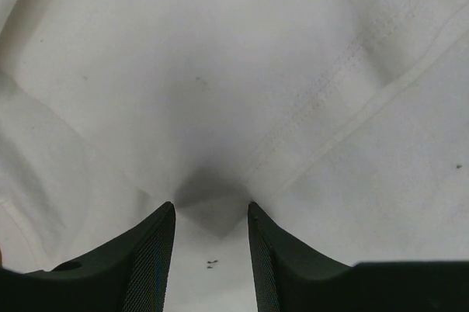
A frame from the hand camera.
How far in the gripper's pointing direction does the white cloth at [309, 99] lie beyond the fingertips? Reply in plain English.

The forward distance from the fingertips along the tool axis to the white cloth at [309, 99] is 2.2 centimeters.

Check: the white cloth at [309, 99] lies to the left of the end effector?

No

